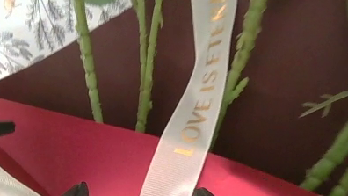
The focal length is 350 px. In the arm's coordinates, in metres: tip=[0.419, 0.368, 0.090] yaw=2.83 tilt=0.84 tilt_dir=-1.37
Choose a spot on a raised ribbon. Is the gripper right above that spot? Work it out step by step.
Raised ribbon: pixel (198, 98)
Spot straight below the gripper: (161, 182)
Error right in the image ≈ 0.008 m
Error up in the image ≈ 0.040 m
Image right, in the arm's axes = (cos(yaw), sin(yaw)) = (cos(2.83), sin(2.83)) = (-0.952, 0.307)
Image up, in the arm's axes = (-sin(yaw), cos(yaw)) = (-0.307, -0.952)
Move = error right × image right + error up × image up = 0.008 × (-0.952, 0.307) + 0.040 × (-0.307, -0.952) = (-0.020, -0.036) m
Goal = tip + move = (0.419, 0.368) + (-0.020, -0.036) = (0.399, 0.332) m
Distance to move = √((-0.020)² + (-0.036)²) = 0.041 m
Lined up (within 0.02 m)? 0.041 ≥ 0.02, so no
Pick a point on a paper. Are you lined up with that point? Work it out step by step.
Paper: pixel (62, 159)
Spot straight below the gripper: (161, 182)
Error right in the image ≈ -0.058 m
Error up in the image ≈ 0.005 m
Image right, in the arm's axes = (cos(yaw), sin(yaw)) = (cos(2.83), sin(2.83)) = (-0.952, 0.307)
Image up, in the arm's axes = (-sin(yaw), cos(yaw)) = (-0.307, -0.952)
Move = error right × image right + error up × image up = -0.058 × (-0.952, 0.307) + 0.005 × (-0.307, -0.952) = (0.054, -0.023) m
Goal = tip + move = (0.419, 0.368) + (0.054, -0.023) = (0.473, 0.345) m
Distance to move = √(0.054² + (-0.023)²) = 0.059 m
Lined up (within 0.02 m)? 0.059 ≥ 0.02, so no
